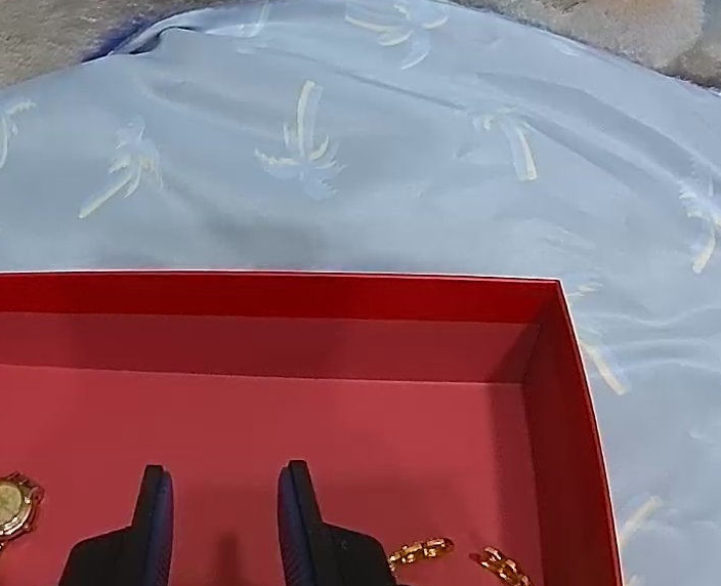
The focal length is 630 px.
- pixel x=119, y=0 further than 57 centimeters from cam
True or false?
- false
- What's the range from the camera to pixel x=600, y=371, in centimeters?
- around 21.8 centimeters
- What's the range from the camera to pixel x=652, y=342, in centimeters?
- around 22.2 centimeters
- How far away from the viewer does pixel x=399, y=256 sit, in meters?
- around 0.234 meters
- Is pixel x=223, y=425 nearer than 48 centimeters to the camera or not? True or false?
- true
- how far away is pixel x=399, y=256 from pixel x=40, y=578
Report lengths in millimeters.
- around 166 millimeters
